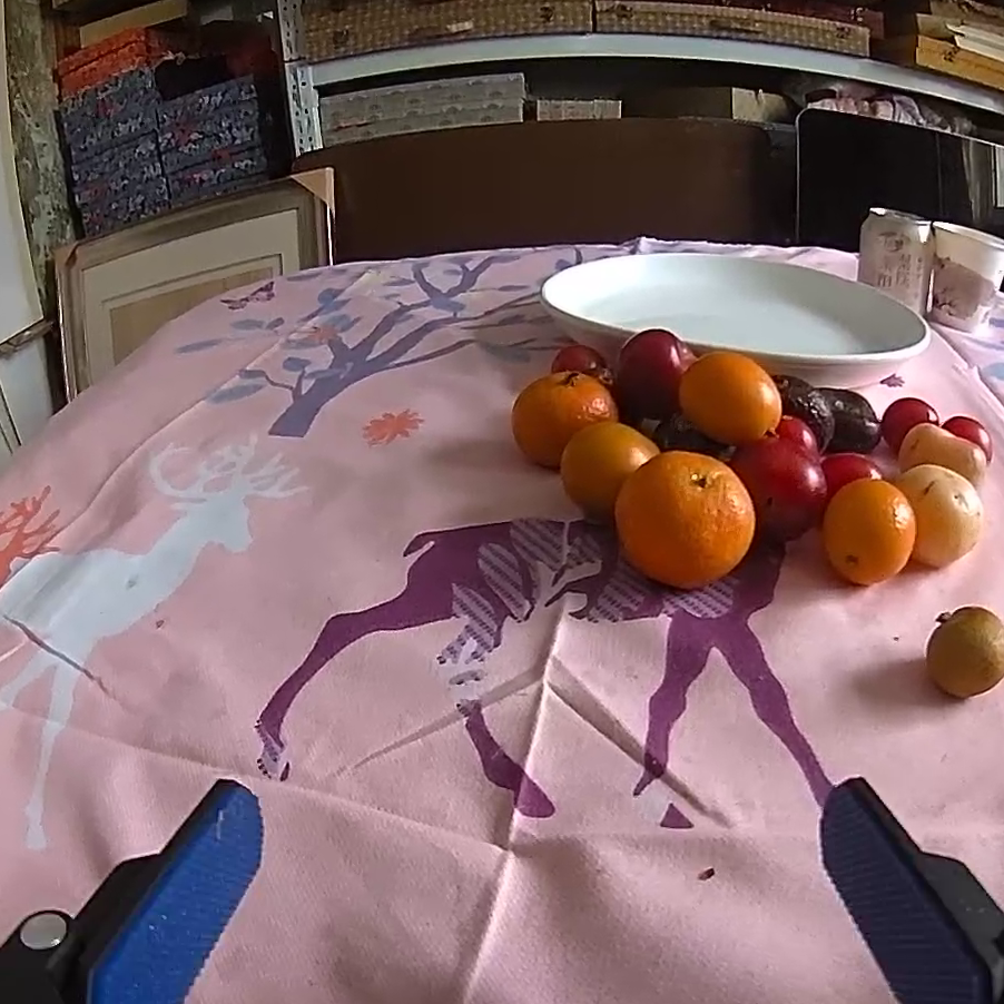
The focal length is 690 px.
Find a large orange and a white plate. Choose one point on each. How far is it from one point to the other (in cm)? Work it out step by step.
Large orange: at (682, 510), depth ≈ 21.2 cm
White plate: at (781, 313), depth ≈ 46.5 cm
Offset across the image ≈ 23.4 cm
Depth offset = 46.5 - 21.2 = 25.3 cm
Distance = √(offset across the image² + depth offset²) = √(23.4² + 25.3²) = 34.5 cm
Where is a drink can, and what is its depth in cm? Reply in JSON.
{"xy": [893, 243], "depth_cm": 44.3}
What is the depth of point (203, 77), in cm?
104.3
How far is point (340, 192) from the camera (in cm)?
109.9
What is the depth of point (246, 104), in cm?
103.5
